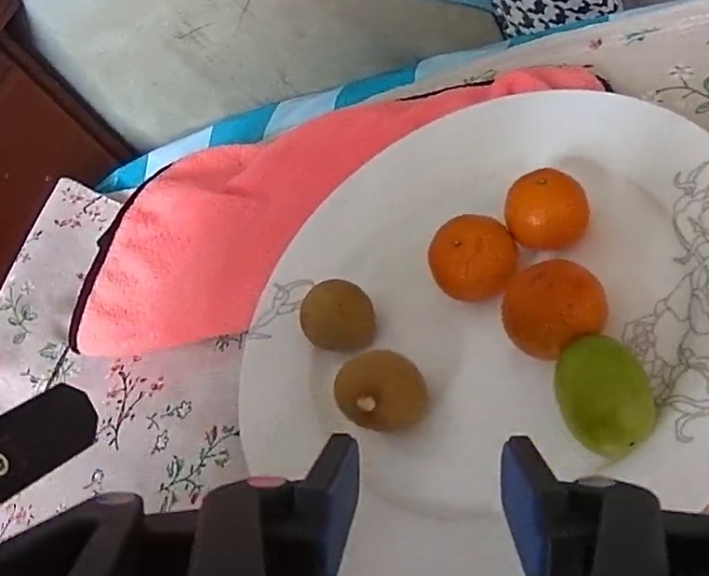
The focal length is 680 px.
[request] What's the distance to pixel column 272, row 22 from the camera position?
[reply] About 401 millimeters
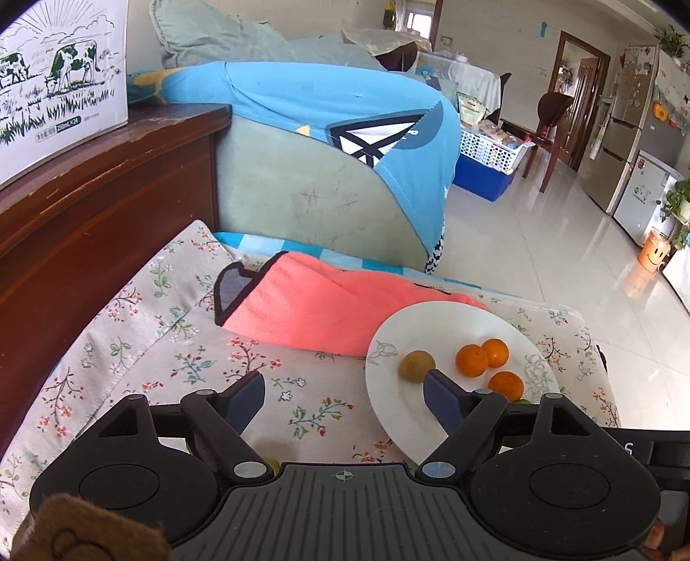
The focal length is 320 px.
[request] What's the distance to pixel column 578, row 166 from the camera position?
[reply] About 3239 millimeters
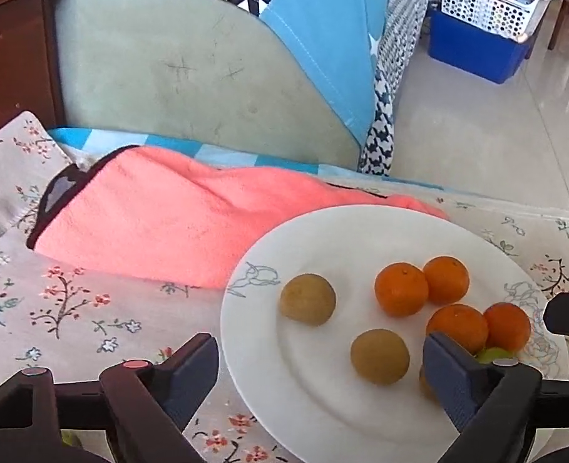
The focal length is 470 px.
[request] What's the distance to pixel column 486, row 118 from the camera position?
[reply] About 1329 millimeters
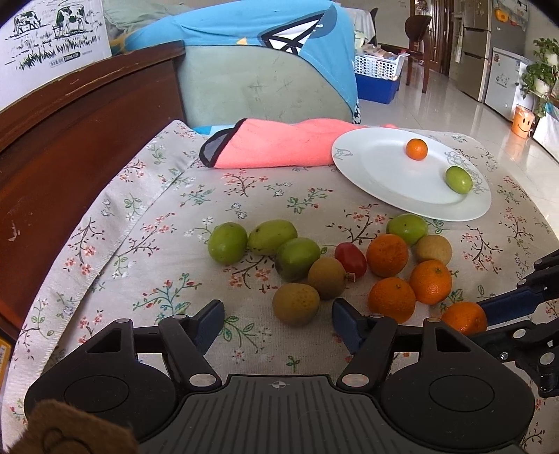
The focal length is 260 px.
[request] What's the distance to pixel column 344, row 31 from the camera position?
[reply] About 315 millimeters
